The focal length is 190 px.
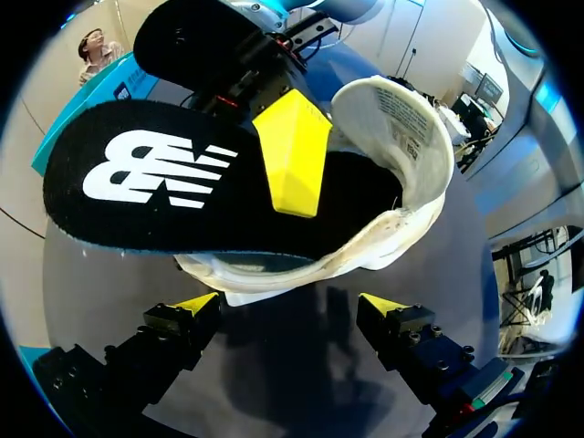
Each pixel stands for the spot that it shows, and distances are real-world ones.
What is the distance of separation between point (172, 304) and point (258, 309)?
0.10m

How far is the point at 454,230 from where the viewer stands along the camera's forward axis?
0.21 m

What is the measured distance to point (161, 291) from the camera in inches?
6.70

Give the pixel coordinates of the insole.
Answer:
(155, 192)

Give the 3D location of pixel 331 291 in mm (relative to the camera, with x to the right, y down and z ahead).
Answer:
(41, 68, 182)

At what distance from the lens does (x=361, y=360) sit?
15.5cm

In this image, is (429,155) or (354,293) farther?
(354,293)

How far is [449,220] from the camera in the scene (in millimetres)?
219

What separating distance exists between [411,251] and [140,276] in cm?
32.9

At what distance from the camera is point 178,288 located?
0.570 ft

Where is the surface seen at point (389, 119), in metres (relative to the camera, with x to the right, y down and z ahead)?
(0.052, -0.055, 0.081)

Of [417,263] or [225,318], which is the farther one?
[417,263]

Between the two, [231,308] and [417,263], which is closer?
[231,308]

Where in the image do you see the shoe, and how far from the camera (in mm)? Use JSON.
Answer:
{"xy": [401, 118], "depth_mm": 72}

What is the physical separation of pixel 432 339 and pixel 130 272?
0.933 feet

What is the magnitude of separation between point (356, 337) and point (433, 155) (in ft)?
0.58

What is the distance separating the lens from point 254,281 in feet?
0.33

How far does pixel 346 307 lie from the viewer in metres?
0.18

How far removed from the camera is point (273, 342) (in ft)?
0.53
